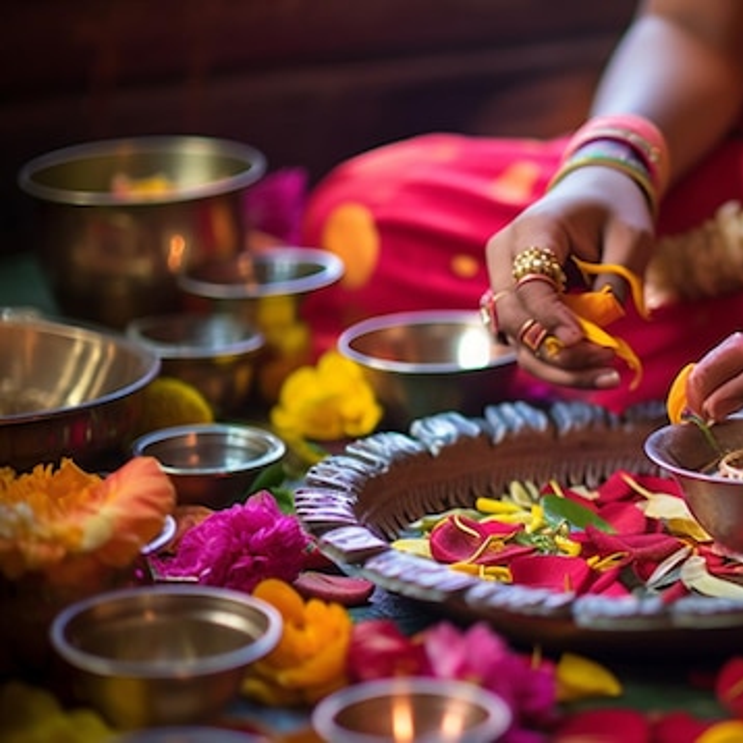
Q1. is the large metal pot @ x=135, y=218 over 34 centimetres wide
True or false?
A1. False.

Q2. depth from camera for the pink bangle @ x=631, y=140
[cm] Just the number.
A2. 144

